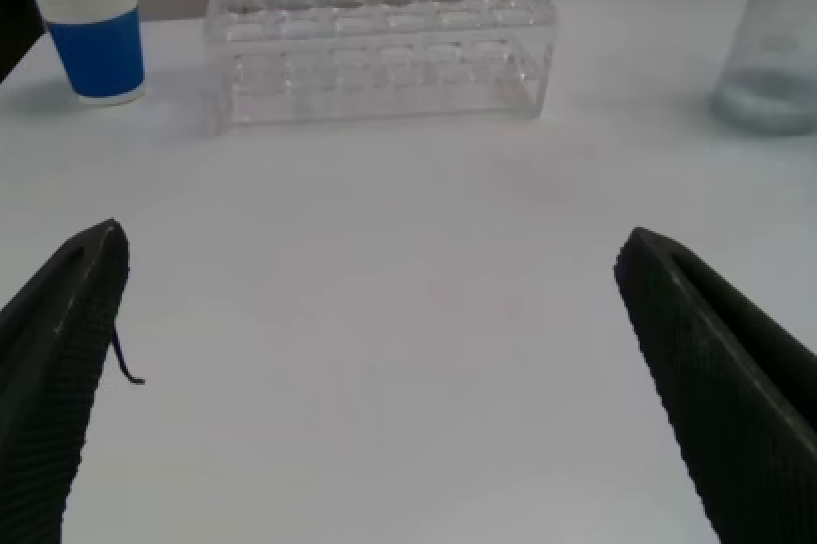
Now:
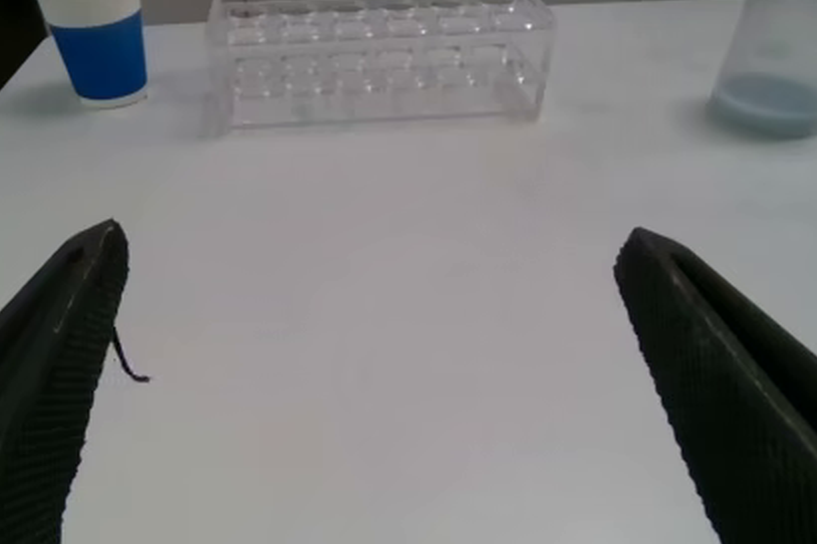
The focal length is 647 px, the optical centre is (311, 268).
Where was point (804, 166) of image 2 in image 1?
[808, 162]
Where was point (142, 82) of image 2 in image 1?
[140, 79]
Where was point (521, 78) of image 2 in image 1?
[522, 74]
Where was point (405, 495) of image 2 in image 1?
[407, 496]
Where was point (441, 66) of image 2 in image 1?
[442, 62]
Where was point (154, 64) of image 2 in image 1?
[152, 61]
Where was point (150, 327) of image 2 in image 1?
[149, 328]
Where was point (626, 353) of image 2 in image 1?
[626, 354]
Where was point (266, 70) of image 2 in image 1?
[265, 67]
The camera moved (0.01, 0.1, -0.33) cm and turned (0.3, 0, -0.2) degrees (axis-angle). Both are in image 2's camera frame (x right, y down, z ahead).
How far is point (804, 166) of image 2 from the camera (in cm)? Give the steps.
In image 1: (808, 162)
Lens distortion: small
With the camera's turn undone = (808, 162) rotated by (-0.3, 0, 0.2) degrees = (808, 167)
Disparity in x = 808 - 804 = 4 px, too small to triangulate
Depth by eye ≈ 41.1 cm
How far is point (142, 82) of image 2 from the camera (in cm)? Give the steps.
In image 1: (140, 79)
Lens distortion: small
With the camera's turn undone = (140, 79) rotated by (-0.3, 0, 0.2) degrees = (141, 82)
Disparity in x = 141 - 142 = -1 px, too small to triangulate
Depth by eye ≈ 52.1 cm
